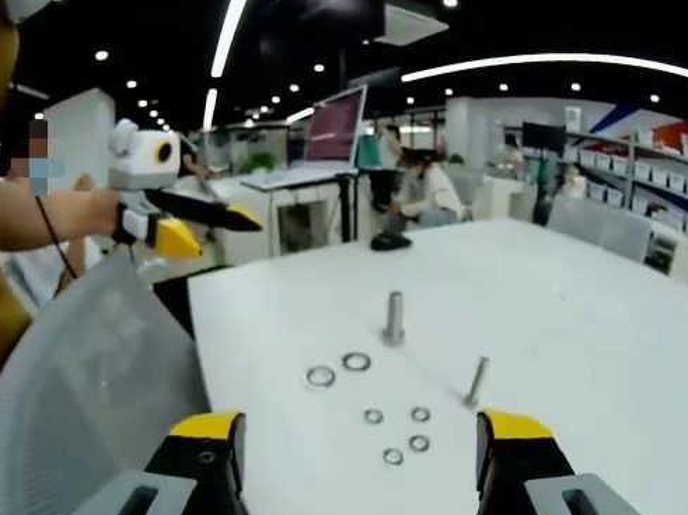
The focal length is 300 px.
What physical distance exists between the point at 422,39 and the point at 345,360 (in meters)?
4.693

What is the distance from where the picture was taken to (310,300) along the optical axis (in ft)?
1.535

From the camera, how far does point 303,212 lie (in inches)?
95.80

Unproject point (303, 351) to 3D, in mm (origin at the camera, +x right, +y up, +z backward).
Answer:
(-49, -113, -343)

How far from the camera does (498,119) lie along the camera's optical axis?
4.128m

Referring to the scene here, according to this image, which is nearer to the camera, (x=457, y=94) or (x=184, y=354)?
(x=184, y=354)

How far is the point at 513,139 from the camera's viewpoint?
3.719 meters

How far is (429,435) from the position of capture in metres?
0.219

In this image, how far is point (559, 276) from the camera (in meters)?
0.540

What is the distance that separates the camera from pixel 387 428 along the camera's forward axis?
23.2cm

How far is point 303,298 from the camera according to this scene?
472 mm

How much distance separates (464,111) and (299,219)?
3.770 m

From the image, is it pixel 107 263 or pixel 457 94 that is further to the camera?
pixel 457 94

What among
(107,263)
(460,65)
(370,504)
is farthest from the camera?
(460,65)

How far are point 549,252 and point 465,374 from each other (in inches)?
24.13

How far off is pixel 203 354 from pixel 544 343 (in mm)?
455

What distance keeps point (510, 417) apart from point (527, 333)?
0.990ft

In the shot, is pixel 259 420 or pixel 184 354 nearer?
pixel 259 420

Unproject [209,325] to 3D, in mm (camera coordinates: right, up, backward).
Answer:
(-199, -97, -400)

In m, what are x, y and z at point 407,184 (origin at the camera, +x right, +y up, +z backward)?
(0.532, 0.633, -2.449)

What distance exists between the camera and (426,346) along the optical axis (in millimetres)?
346

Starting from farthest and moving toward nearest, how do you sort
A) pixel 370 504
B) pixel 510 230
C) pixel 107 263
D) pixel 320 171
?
1. pixel 510 230
2. pixel 320 171
3. pixel 107 263
4. pixel 370 504

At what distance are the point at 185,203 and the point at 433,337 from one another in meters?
0.344
